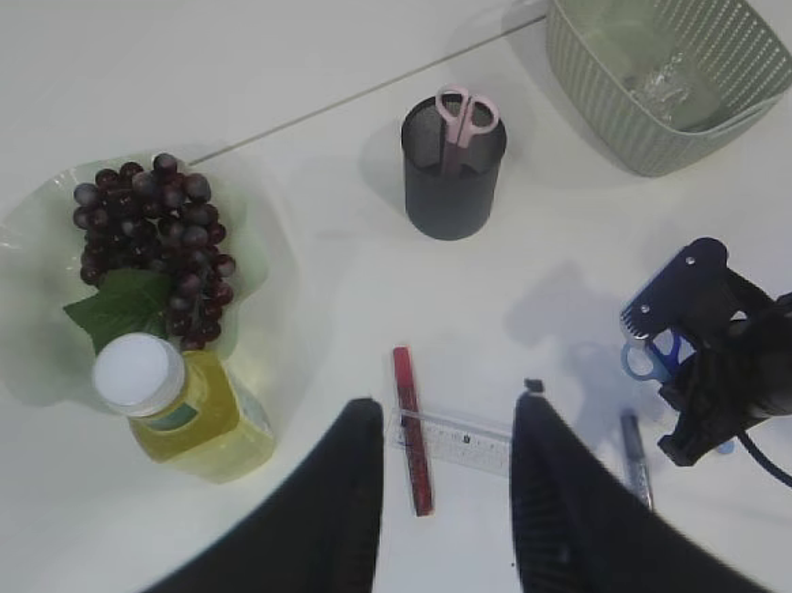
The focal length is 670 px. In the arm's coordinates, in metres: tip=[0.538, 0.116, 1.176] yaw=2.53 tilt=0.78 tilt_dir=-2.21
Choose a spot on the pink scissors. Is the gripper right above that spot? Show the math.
Pink scissors: at (464, 129)
Spot straight below the gripper: (422, 535)
Gap right in the image ≈ 0.029 m
Gap up in the image ≈ 0.304 m
Image right, in the arm's axes = (cos(yaw), sin(yaw)) = (cos(2.53), sin(2.53)) = (-0.819, 0.574)
Image up, in the arm's axes = (-sin(yaw), cos(yaw)) = (-0.574, -0.819)
Move = gap right * image right + gap up * image up = 0.029 * (-0.819, 0.574) + 0.304 * (-0.574, -0.819) = (-0.198, -0.232) m
Goal = tip + move = (0.538, 0.116) + (-0.198, -0.232) = (0.340, -0.116) m
Distance to move = sqrt((-0.198)^2 + (-0.232)^2) = 0.305 m
Lined up (within 0.02 m)? 0.305 >= 0.02, so no
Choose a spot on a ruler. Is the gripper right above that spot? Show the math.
Ruler: at (457, 442)
Spot straight below the gripper: (422, 535)
Gap right in the image ≈ 0.027 m
Gap up in the image ≈ 0.068 m
Image right, in the arm's axes = (cos(yaw), sin(yaw)) = (cos(2.53), sin(2.53)) = (-0.819, 0.574)
Image up, in the arm's axes = (-sin(yaw), cos(yaw)) = (-0.574, -0.819)
Move = gap right * image right + gap up * image up = 0.027 * (-0.819, 0.574) + 0.068 * (-0.574, -0.819) = (-0.061, -0.040) m
Goal = tip + move = (0.538, 0.116) + (-0.061, -0.040) = (0.477, 0.076) m
Distance to move = sqrt((-0.061)^2 + (-0.040)^2) = 0.073 m
Lined up (within 0.02 m)? 0.073 >= 0.02, so no
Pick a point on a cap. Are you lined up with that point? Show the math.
Cap: at (138, 374)
Spot straight below the gripper: (422, 535)
Gap right in the image ≈ -0.146 m
Gap up in the image ≈ 0.066 m
Image right, in the arm's axes = (cos(yaw), sin(yaw)) = (cos(2.53), sin(2.53)) = (-0.819, 0.574)
Image up, in the arm's axes = (-sin(yaw), cos(yaw)) = (-0.574, -0.819)
Move = gap right * image right + gap up * image up = -0.146 * (-0.819, 0.574) + 0.066 * (-0.574, -0.819) = (0.082, -0.138) m
Goal = tip + move = (0.538, 0.116) + (0.082, -0.138) = (0.620, -0.022) m
Distance to move = sqrt(0.082^2 + (-0.138)^2) = 0.161 m
Lined up (within 0.02 m)? 0.161 >= 0.02, so no
